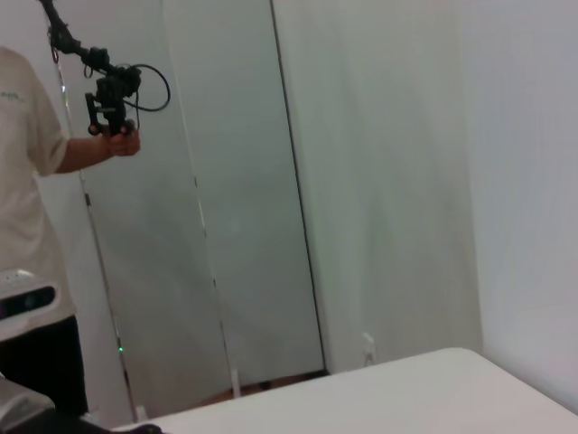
the surface at (535,214) distance from viewpoint:
585 millimeters.
the surface at (325,354) z-depth:
1612 millimeters.
distance from the surface at (325,354) to the surface at (403,319):
542 millimeters.
greater camera distance (the surface at (516,88), the surface at (487,371)):
The surface at (487,371).
depth to the surface at (403,319):
1124 millimeters.
